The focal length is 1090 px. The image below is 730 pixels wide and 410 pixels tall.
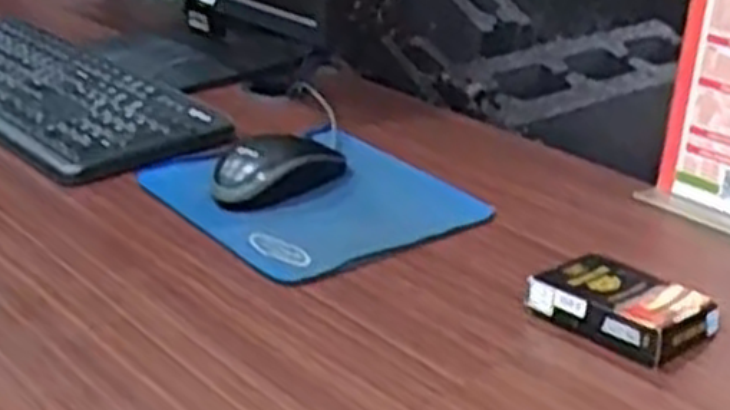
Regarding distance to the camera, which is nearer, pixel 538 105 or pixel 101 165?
pixel 101 165

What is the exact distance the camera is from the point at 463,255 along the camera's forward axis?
0.72 meters

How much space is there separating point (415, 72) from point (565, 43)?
7.77 inches

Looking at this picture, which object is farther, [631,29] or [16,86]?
[16,86]

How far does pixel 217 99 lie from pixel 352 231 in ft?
1.07

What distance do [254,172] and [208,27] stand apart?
0.40 meters

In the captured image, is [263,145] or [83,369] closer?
[83,369]

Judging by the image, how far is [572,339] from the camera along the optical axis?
61.0 cm

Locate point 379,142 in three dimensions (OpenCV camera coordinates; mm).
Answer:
(12, -51, 898)

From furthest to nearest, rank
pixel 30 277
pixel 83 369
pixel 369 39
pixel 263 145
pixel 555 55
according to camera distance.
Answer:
pixel 369 39 > pixel 555 55 > pixel 263 145 > pixel 30 277 > pixel 83 369

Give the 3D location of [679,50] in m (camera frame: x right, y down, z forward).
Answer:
(0.225, -0.111, 0.774)

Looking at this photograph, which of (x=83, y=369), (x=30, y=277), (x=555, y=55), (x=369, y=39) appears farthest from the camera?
(x=369, y=39)

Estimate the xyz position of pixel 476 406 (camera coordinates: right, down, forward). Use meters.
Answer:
(0.056, 0.101, 0.548)

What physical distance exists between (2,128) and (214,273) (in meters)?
0.30

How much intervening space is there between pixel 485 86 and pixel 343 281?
1.120 ft

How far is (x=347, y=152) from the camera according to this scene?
851 millimetres

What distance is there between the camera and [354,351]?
0.60 m

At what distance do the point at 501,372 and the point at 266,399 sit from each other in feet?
0.41

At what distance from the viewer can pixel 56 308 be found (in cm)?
66.0

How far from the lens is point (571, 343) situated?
1.997ft

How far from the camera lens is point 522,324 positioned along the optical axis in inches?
25.01

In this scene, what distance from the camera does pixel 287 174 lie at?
0.77 meters

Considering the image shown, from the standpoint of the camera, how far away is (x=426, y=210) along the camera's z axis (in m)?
0.77
